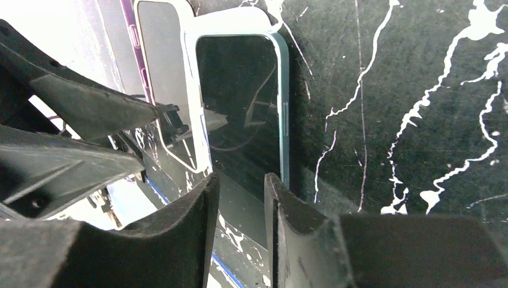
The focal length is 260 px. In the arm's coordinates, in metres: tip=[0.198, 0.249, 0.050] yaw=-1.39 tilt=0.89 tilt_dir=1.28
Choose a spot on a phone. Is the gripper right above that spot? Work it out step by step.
Phone: at (240, 71)
Going straight down, the gripper lands at: (271, 160)
Gap right in the picture ≈ -0.024 m
Gap up in the picture ≈ 0.052 m
Picture right, in the arm's axes = (cos(yaw), sin(yaw)) = (cos(-1.39), sin(-1.39)) = (0.180, -0.984)
Picture up, in the arm's axes = (-sin(yaw), cos(yaw)) = (0.984, 0.180)
Move = gap right × picture right + gap up × picture up = -0.024 × (0.180, -0.984) + 0.052 × (0.984, 0.180) = (0.047, 0.033) m
Target = tip + move = (0.198, 0.249) + (0.047, 0.033) = (0.245, 0.282) m
Length of the move = √(0.047² + 0.033²) = 0.057 m
Lined up (within 0.02 m)? 0.057 ≥ 0.02, so no
